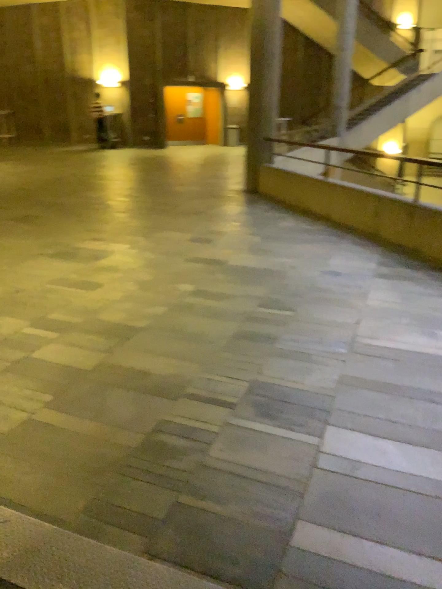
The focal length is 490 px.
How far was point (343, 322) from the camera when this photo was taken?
3439 mm

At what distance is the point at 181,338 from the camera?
3.17m

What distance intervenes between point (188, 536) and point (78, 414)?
92 cm

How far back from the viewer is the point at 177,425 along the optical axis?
232 centimetres

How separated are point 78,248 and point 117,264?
2.14 feet

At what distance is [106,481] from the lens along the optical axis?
198 centimetres

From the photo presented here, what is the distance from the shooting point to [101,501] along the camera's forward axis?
1.87 meters

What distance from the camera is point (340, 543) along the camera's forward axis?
1.71m

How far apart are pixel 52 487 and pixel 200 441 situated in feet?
2.10

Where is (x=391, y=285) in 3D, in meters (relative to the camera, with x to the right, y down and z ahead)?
(1.44, -0.02, 4.14)

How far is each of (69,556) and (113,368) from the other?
1.25m

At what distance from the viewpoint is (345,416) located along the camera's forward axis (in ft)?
7.90

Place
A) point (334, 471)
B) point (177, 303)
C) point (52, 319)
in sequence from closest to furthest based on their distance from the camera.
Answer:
point (334, 471) → point (52, 319) → point (177, 303)

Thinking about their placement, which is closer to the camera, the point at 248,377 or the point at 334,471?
the point at 334,471

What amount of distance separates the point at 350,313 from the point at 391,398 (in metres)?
1.11

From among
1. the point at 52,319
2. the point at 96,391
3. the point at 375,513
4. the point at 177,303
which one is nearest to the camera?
the point at 375,513

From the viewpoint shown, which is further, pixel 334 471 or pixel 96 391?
pixel 96 391

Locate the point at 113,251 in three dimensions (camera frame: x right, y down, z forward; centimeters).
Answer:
(-106, -37, 486)

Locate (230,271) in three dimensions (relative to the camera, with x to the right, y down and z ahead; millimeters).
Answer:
(90, -147, 4379)

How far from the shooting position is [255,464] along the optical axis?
82.0 inches

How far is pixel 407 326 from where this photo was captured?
338 centimetres

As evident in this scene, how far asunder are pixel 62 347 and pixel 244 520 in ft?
5.56

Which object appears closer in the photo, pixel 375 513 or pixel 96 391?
pixel 375 513
